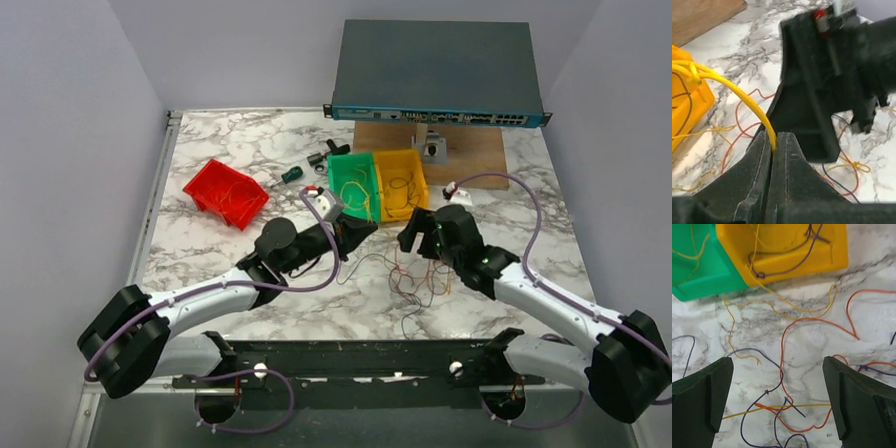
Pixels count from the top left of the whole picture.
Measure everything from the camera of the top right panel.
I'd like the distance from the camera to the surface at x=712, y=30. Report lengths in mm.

553 millimeters

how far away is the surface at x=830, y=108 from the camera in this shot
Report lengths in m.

0.237 meters

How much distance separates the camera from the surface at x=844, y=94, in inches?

9.4 inches

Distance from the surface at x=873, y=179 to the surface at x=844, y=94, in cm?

21.8 centimeters

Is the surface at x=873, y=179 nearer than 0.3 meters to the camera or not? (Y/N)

N

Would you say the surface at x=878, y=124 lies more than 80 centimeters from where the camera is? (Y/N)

N

